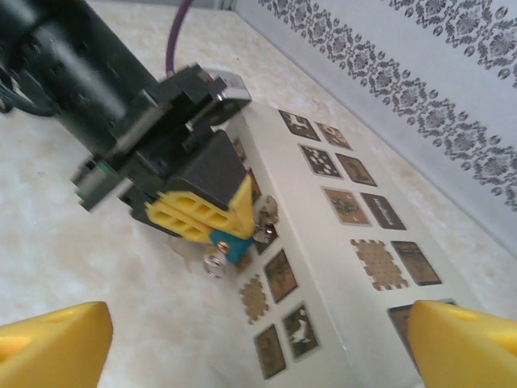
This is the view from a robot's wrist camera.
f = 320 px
Question: To center the gripper on the beige box at [329, 293], go left or right?
Answer: Right.

Question: Given the gripper's current pointing direction, how far ahead of the fingertips is the beige box at [329, 293]?
Answer: 73mm.

